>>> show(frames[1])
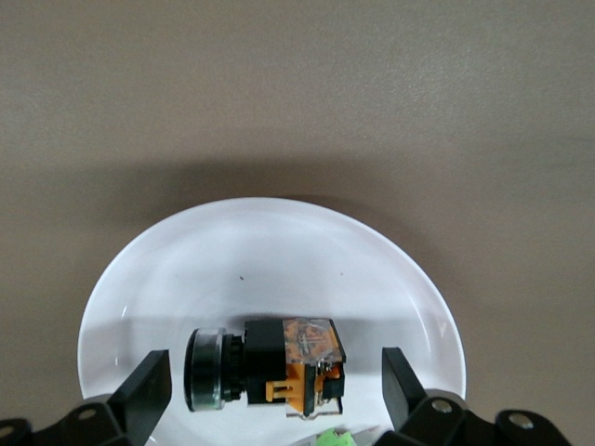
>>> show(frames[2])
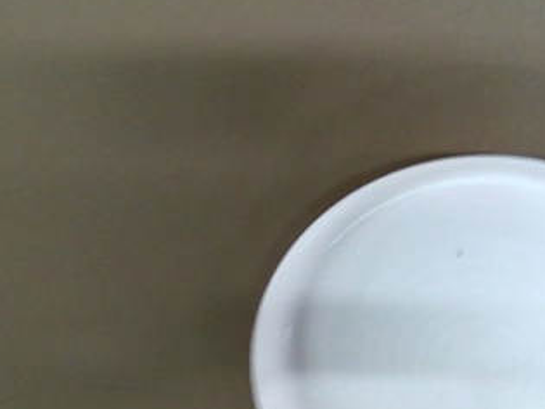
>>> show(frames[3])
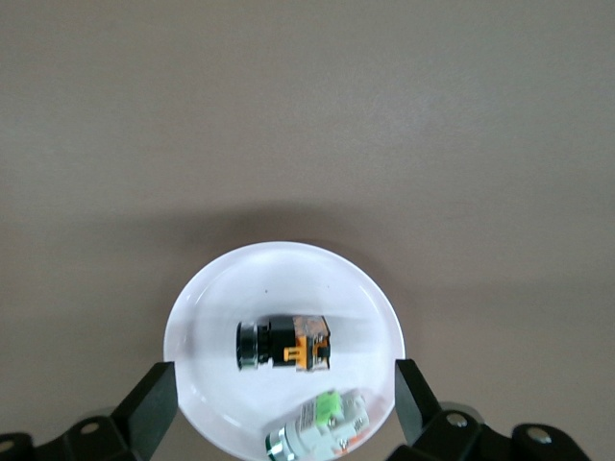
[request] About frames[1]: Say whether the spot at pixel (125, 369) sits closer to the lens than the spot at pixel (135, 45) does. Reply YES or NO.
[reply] NO.
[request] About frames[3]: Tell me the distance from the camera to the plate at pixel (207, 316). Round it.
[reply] I'd say 30 cm.
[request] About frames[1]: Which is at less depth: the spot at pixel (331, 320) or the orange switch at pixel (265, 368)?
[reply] The orange switch at pixel (265, 368) is the nearer one.
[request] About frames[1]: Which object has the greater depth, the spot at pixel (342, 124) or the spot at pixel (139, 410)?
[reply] The spot at pixel (342, 124), I'd say.
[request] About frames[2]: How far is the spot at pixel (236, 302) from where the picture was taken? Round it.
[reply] It's about 29 cm away.
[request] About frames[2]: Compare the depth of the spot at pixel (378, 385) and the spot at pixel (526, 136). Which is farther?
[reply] The spot at pixel (378, 385) sits farther back.
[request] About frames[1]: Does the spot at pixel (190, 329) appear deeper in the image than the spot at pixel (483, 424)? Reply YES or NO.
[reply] YES.
